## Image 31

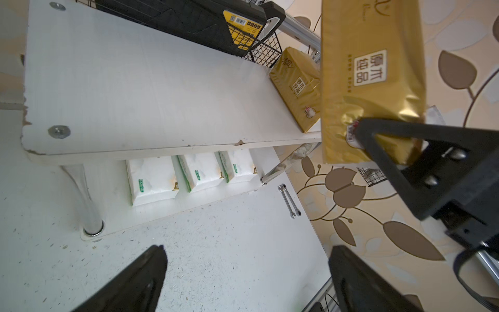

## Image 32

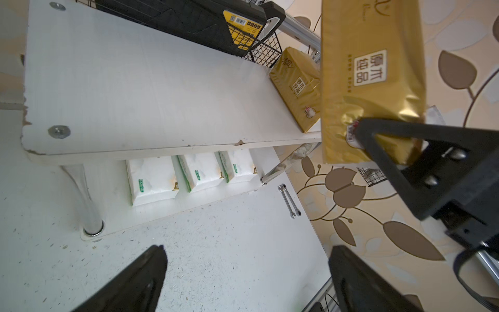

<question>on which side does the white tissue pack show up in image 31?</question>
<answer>left</answer>
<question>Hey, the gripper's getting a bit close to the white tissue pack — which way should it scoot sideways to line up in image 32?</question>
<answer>left</answer>
